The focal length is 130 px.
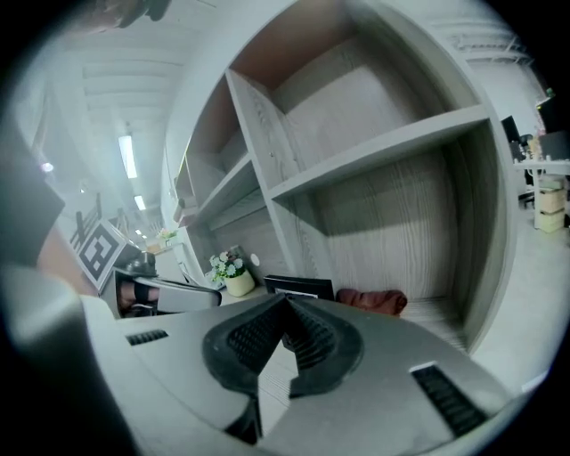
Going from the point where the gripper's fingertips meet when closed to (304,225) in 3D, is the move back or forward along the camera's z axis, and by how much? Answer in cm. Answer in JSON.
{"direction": "forward", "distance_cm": 11.8}

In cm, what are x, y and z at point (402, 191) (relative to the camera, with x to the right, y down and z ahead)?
(19.4, -5.7, 17.6)

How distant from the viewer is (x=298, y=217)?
0.22 m

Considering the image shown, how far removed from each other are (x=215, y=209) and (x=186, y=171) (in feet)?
0.80

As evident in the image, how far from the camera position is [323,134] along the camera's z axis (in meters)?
0.23

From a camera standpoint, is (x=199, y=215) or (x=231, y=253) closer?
(x=199, y=215)

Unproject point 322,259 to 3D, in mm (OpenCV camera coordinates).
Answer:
(76, 68, 255)

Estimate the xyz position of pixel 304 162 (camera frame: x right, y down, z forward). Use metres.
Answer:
(0.042, -0.133, 0.266)

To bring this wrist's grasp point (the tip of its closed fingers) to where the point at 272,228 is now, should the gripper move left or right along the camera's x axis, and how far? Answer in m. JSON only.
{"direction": "left", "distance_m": 0.030}

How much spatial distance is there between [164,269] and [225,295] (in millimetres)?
1595

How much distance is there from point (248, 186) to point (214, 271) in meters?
0.36

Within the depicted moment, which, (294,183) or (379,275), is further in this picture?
(379,275)

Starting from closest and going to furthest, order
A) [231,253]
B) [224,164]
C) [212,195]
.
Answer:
[212,195] < [224,164] < [231,253]

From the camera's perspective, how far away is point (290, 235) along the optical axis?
194mm

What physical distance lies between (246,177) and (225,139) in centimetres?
27.1

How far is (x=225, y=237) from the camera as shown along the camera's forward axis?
0.60 m

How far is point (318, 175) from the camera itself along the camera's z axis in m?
0.13

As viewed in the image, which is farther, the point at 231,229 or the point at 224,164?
the point at 231,229

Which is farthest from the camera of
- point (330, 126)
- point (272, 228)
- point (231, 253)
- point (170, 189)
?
point (170, 189)

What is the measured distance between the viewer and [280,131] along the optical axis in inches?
9.21

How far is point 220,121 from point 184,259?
2592 mm

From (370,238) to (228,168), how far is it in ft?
1.59

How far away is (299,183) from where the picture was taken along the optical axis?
14.4 centimetres

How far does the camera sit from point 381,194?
199 mm

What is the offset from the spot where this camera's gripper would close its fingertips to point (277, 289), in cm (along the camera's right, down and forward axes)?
(-0.4, 5.0, 9.5)

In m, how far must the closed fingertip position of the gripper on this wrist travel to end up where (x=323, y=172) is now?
0.12

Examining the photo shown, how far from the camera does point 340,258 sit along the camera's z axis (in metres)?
0.28
